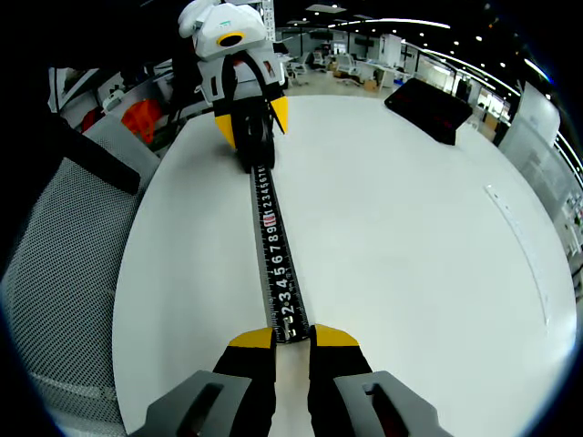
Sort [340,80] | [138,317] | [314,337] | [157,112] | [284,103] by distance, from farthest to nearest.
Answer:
[340,80]
[157,112]
[284,103]
[138,317]
[314,337]

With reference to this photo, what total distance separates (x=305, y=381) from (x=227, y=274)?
10.6cm

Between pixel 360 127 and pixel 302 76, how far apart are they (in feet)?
14.186

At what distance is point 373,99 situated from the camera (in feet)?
1.453

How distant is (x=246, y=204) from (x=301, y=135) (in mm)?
168

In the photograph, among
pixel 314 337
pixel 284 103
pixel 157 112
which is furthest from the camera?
pixel 157 112

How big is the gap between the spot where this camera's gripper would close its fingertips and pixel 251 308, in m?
0.038

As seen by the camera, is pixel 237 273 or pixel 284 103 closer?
pixel 237 273

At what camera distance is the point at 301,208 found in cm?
19.4

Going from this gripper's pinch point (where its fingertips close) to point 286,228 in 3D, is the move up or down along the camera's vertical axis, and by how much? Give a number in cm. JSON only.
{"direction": "up", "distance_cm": 6.4}

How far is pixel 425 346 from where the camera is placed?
0.352 feet

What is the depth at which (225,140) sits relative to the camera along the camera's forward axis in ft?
0.997

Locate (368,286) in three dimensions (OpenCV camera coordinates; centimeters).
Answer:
(6.0, 4.4, 14.3)

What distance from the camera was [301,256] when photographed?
0.162 meters

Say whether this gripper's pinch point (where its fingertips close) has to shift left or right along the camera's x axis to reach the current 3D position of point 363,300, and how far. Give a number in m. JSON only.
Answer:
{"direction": "right", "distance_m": 0.049}

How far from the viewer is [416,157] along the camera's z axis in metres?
0.250

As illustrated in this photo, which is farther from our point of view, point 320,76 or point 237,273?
point 320,76

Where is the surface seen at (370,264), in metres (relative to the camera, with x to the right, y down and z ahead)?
(0.065, 0.028, 0.154)

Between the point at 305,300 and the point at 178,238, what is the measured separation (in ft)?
0.471

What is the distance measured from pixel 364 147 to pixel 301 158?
4.04 inches

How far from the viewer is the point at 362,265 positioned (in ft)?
0.506

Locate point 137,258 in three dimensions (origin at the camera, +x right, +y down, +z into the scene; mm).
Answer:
(-179, 30, 165)

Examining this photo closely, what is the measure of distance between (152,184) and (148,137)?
2.889 ft

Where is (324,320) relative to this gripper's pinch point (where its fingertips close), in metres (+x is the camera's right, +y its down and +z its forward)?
(0.018, 0.003, 0.005)

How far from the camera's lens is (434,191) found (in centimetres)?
20.4

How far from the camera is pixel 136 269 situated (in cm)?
15.7

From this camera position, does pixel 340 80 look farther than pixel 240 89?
Yes
